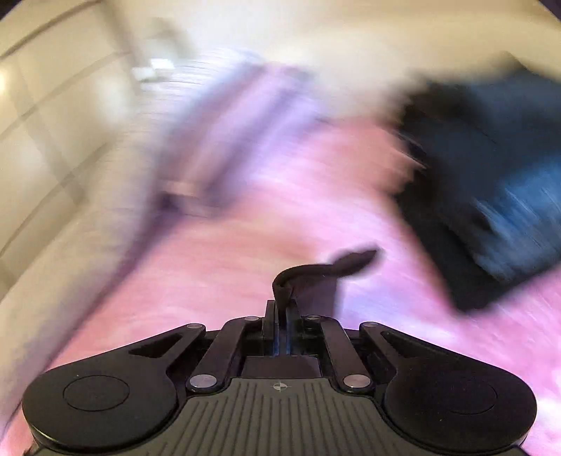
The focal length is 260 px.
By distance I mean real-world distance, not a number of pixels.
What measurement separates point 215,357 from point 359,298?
15.1cm

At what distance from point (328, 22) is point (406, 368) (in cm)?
70.8

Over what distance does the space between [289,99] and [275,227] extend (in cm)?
27.7

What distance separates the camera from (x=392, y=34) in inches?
16.04

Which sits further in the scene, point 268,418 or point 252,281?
point 252,281

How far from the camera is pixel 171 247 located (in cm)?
35.0

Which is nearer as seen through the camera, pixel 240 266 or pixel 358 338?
pixel 358 338

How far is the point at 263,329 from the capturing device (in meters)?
0.091

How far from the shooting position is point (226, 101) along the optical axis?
0.375 m

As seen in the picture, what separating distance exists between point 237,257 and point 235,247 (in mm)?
18

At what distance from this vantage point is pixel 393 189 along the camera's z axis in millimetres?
256

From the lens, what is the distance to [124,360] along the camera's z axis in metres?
0.057

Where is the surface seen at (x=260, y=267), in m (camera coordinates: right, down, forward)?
(-0.018, 0.025, 0.253)

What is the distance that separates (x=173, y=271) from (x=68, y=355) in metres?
0.231

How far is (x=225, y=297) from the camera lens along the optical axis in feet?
0.793

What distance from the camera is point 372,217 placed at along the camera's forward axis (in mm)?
240

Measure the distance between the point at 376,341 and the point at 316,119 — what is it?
18.60 inches

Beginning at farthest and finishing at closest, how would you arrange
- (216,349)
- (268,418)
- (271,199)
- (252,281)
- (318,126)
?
(318,126) > (271,199) > (252,281) > (216,349) > (268,418)

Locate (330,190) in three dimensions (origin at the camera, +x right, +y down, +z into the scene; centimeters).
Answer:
(6.1, -5.9, 29.5)

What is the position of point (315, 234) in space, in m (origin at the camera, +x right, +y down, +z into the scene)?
(0.037, -0.007, 0.253)

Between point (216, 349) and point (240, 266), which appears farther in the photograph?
point (240, 266)

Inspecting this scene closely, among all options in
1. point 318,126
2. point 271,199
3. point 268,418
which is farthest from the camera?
point 318,126

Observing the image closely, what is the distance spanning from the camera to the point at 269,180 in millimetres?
369
